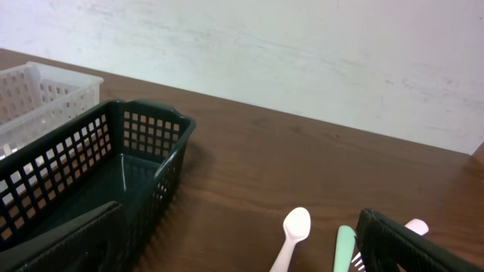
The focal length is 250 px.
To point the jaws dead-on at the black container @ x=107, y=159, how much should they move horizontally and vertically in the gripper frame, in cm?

left: 18.7 cm and down: 10.2 cm

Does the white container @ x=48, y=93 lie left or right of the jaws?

left

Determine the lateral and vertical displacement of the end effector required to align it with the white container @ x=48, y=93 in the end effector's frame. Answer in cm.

left: 30.7 cm and down: 2.9 cm

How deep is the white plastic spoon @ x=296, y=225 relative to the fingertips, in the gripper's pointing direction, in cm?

15.8 cm

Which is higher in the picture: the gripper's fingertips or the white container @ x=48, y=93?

the white container @ x=48, y=93

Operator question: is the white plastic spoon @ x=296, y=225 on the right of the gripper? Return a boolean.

true

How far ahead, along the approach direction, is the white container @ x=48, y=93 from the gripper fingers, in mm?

305 mm

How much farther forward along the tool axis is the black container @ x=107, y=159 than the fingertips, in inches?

8.8 in

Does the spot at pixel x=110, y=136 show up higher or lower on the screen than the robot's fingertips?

higher

